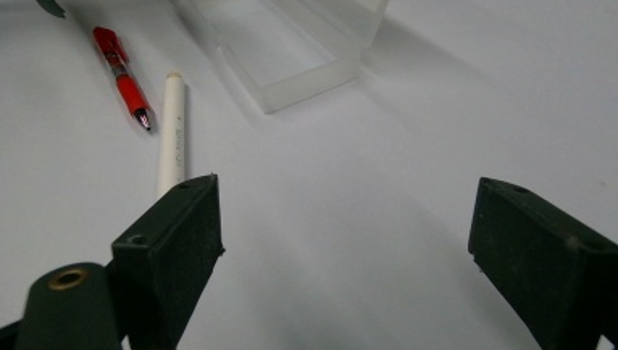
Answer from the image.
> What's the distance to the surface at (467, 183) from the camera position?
17.0cm
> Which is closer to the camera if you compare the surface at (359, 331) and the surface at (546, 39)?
the surface at (359, 331)
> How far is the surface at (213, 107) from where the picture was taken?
21.9cm
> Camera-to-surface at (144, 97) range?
22.2cm
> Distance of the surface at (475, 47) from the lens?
23.9cm
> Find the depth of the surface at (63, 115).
22.6cm
